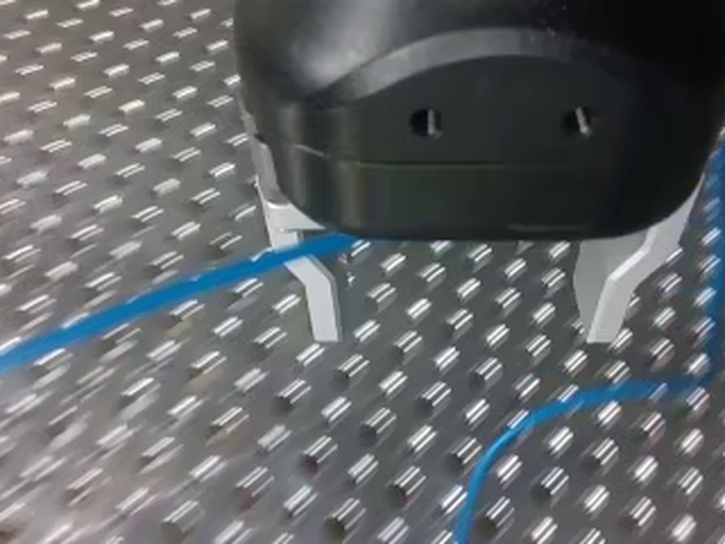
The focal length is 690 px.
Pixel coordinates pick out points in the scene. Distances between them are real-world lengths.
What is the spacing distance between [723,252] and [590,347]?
2.94 inches

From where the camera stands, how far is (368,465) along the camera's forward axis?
205 mm

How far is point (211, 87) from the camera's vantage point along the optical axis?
0.28m

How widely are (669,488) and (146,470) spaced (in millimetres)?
158

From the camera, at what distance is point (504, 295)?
240mm

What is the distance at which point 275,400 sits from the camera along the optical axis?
21.3 cm

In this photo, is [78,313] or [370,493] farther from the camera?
[78,313]

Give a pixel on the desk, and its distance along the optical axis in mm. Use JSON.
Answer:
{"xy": [96, 171], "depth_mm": 252}

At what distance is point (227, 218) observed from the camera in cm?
24.7

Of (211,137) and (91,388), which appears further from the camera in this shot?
(211,137)

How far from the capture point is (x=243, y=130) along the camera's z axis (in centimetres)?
26.8

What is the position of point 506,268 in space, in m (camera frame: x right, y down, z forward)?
(0.052, -0.001, 0.246)

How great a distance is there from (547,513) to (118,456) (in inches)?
4.97

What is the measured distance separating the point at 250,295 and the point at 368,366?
0.151ft

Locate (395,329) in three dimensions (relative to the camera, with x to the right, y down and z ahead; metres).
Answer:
(0.011, 0.019, 0.230)

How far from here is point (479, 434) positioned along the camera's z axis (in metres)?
0.21

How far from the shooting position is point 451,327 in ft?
0.76

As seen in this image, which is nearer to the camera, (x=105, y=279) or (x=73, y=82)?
(x=105, y=279)
